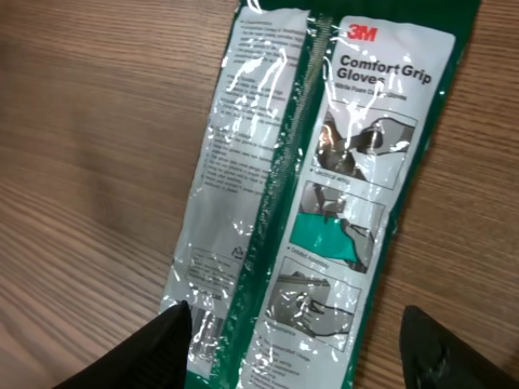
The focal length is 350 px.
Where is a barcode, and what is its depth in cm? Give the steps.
Location: (208, 324)
Endpoints: (197, 357), (208, 312)
Apparent size = sqrt((208 - 197)^2 + (357 - 312)^2) = 46 px
True size ≈ 3.1 cm
Depth = focal length * true size / apparent size = 350 * 3.1 / 46 = 23.6 cm
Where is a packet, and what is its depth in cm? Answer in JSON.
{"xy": [340, 66], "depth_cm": 19.2}
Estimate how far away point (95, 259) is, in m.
0.28
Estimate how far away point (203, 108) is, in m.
0.24
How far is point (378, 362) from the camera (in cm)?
20.1
